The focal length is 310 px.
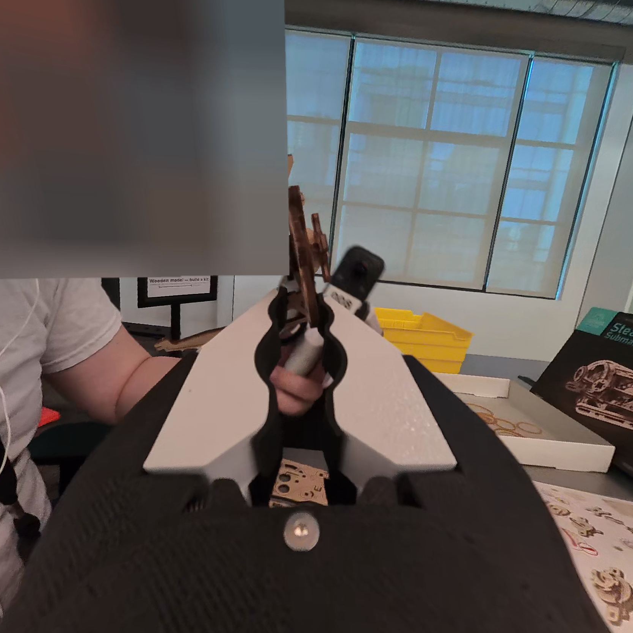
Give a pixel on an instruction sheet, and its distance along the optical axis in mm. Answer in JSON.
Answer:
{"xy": [612, 565], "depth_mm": 219}

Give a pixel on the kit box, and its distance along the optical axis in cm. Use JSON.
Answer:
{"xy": [620, 388], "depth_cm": 37.6}

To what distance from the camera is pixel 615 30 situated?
8.442 feet

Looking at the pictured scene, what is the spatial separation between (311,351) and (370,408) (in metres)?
0.173

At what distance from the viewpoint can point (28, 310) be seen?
26.5 cm

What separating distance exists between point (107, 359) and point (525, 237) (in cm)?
358.0

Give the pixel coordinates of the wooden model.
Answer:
(299, 230)

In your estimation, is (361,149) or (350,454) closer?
(350,454)

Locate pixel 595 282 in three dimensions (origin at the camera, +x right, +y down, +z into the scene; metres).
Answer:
(2.605, -0.318, 2.953)

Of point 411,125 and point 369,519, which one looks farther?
point 411,125

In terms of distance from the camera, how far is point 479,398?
1.687ft

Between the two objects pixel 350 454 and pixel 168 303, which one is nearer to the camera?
pixel 350 454

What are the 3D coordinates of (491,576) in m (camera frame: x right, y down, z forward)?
(0.026, 0.038, 0.046)

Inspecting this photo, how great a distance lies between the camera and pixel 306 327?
0.823 feet

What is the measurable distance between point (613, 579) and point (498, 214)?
3357 mm

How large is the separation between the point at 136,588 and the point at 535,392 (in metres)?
0.569

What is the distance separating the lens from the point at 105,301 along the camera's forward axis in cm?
36.6

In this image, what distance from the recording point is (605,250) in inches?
113.65

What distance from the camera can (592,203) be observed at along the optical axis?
2.911 meters

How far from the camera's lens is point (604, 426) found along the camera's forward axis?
37.2cm
